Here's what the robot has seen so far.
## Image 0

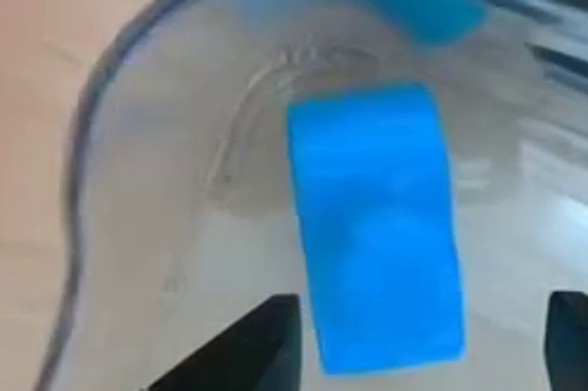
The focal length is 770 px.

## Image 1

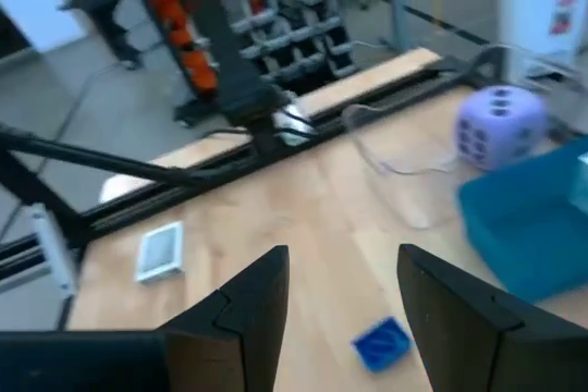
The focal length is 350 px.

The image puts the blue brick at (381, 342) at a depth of 13 in.
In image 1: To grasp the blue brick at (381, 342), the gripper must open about 2 in.
